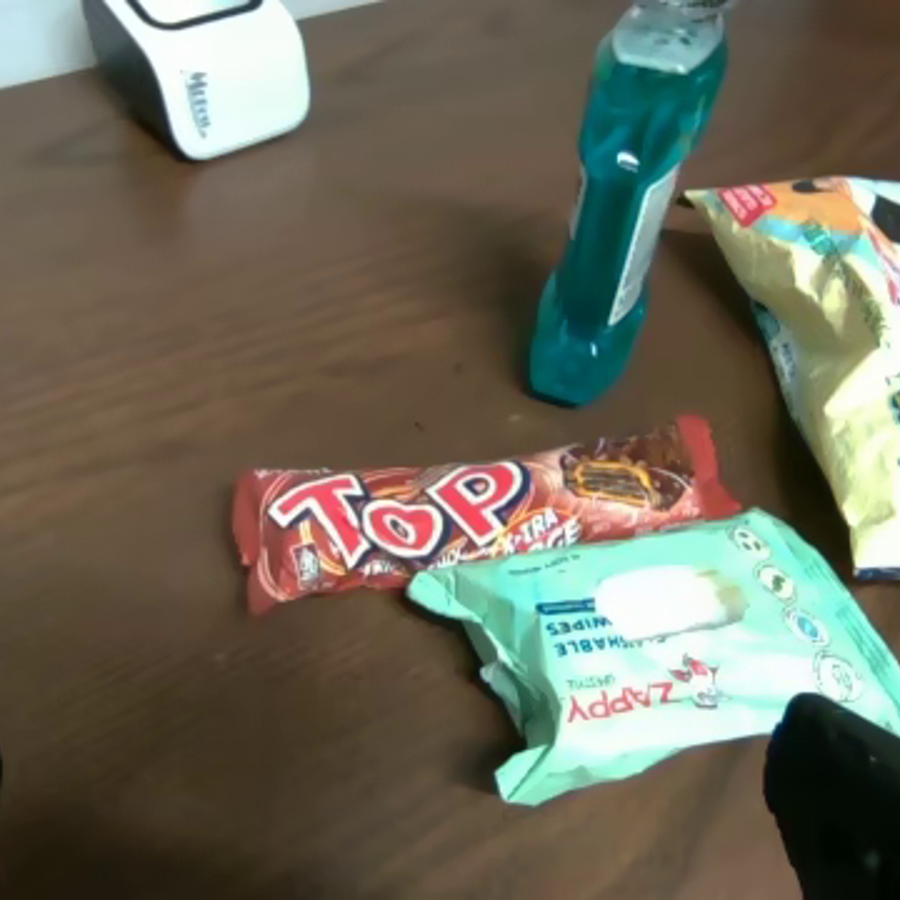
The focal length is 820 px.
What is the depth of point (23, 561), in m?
0.271
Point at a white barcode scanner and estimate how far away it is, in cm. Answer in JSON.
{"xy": [203, 58], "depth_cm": 41.2}
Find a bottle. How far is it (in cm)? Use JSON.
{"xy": [663, 51], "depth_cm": 23.2}
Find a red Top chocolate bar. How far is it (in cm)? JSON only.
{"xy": [336, 528], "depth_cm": 25.6}
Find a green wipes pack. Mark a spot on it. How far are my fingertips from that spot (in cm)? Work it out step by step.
Where the fingertips would meet: at (369, 739), depth ≈ 9.5 cm
Green wipes pack: at (653, 638), depth ≈ 21.7 cm
Forward = object depth - fingertip depth = 21.7 - 9.5 = 12.2 cm
Right of the fingertips ≈ 7.5 cm
Down from the fingertips ≈ 1.6 cm
Straight-line distance = sqrt(forward^2 + right^2 + down^2) = sqrt(12.2^2 + 7.5^2 + 1.6^2) = 14.4 cm
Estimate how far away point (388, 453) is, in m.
0.306
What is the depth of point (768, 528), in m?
0.251
